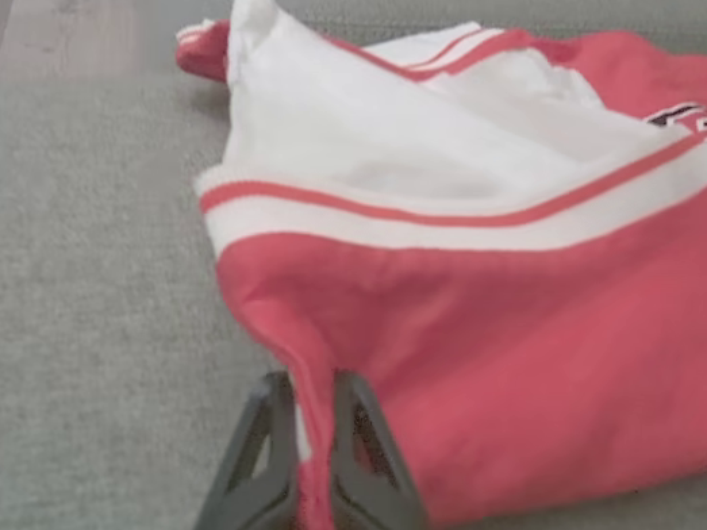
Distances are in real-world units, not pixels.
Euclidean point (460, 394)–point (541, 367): 17 millimetres
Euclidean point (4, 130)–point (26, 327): 101 millimetres
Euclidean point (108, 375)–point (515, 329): 80 millimetres
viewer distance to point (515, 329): 126 millimetres
